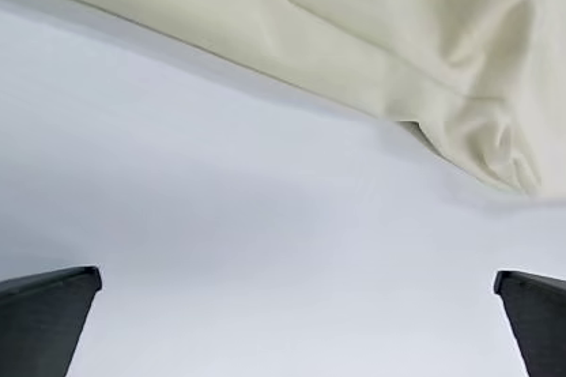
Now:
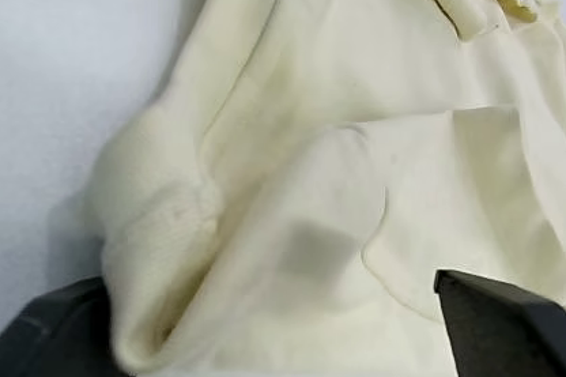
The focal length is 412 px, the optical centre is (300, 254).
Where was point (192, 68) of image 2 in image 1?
out of view
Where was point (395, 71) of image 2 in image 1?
out of view
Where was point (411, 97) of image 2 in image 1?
out of view
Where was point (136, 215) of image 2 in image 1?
out of view
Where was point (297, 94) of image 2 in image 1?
out of view
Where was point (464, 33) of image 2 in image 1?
out of view
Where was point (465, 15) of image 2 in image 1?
out of view
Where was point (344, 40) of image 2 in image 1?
out of view
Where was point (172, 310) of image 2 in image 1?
out of view
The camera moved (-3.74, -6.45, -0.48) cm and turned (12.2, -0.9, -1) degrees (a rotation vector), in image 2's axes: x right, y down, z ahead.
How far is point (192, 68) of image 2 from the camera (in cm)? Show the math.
Match in image 1: out of view, so can't triangulate
Depth by eye ≈ 10.1 cm
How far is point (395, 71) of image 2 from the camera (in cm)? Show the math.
Match in image 1: out of view, so can't triangulate
Depth by eye ≈ 16.8 cm
